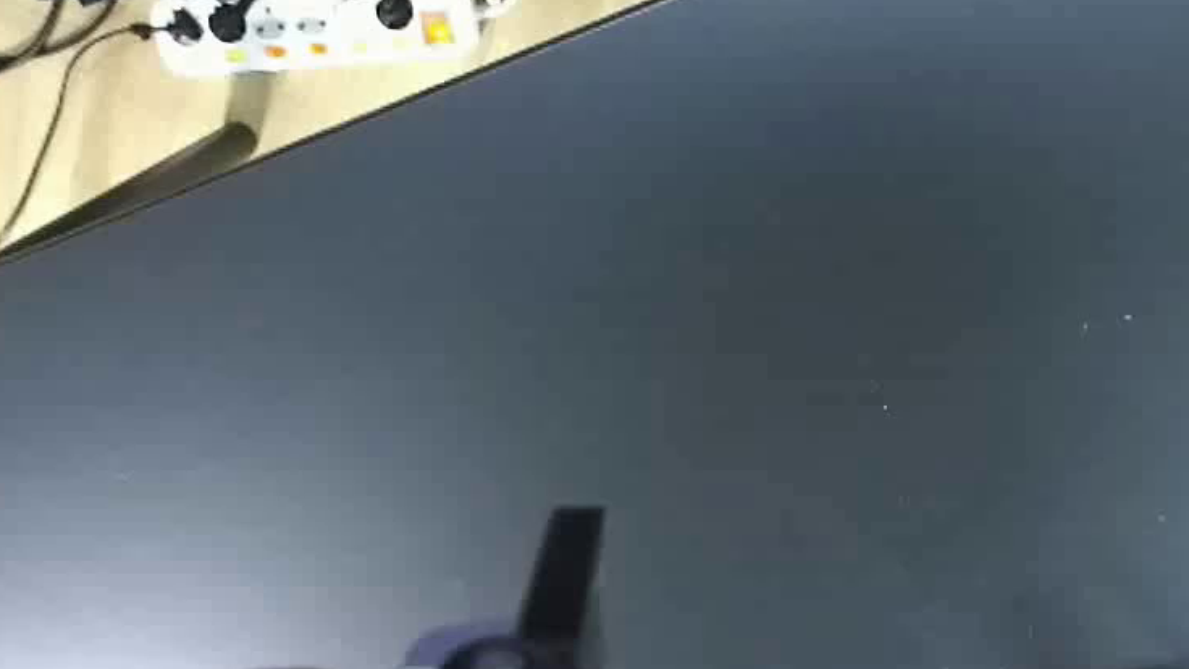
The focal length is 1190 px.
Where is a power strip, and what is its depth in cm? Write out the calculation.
Position in the image: (310, 28)
Opposite edges: (154, 40), (476, 14)
Apparent size = sqrt((476 - 154)^2 + (40 - 14)^2) = 323 px
Real size ≈ 31.0 cm
Distance from the camera = focal length * real size / apparent size = 1190 * 31.0 / 323 = 114.2 cm
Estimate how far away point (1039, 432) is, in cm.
58.7
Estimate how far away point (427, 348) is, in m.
0.563
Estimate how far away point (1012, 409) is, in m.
0.581
